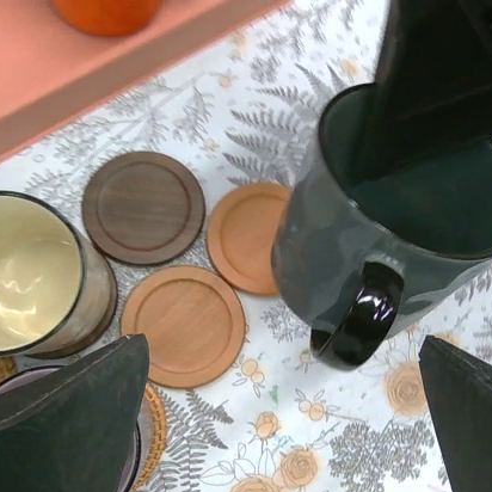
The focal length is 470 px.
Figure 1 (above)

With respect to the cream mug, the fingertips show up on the right side of the frame.
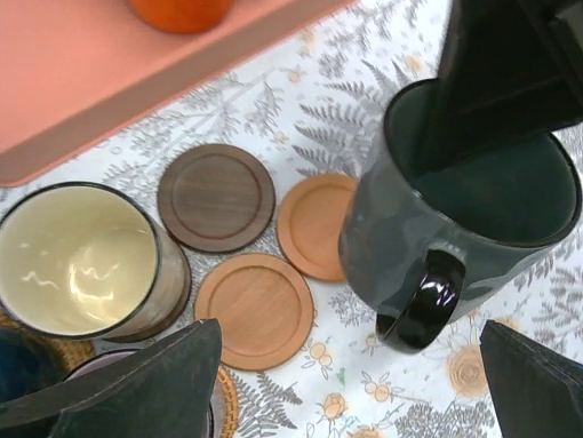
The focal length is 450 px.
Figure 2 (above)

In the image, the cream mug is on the left.
